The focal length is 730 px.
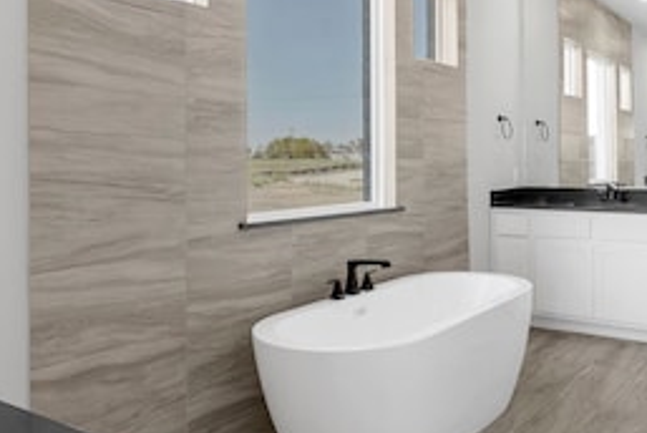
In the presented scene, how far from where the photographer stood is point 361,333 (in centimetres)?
315

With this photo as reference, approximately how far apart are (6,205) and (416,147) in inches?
88.0

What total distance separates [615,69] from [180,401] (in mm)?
3748

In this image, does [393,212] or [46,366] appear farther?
[393,212]

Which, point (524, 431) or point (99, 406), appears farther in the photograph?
point (524, 431)

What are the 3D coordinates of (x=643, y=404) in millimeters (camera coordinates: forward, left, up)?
(3259, -1479, -855)

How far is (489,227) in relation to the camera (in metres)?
4.62

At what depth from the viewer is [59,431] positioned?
34.6 inches

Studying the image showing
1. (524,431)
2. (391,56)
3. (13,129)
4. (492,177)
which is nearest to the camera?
(13,129)

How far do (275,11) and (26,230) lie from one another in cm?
148

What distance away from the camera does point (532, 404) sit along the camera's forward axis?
3.32 metres

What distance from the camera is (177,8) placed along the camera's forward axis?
2.54 meters

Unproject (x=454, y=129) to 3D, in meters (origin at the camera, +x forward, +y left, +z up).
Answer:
(4.19, -0.79, 0.52)

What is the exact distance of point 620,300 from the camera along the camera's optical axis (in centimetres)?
426

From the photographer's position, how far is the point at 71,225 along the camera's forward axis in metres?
2.27

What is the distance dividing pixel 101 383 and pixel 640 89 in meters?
3.92

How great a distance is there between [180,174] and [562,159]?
10.7 feet

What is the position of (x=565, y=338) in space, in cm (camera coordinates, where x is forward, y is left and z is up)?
(443, -152, -75)

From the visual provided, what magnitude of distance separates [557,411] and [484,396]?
49 centimetres

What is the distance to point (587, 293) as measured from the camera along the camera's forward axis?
14.4ft

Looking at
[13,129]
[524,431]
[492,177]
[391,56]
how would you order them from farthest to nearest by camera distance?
[492,177]
[391,56]
[524,431]
[13,129]

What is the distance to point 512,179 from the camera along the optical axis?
4830mm
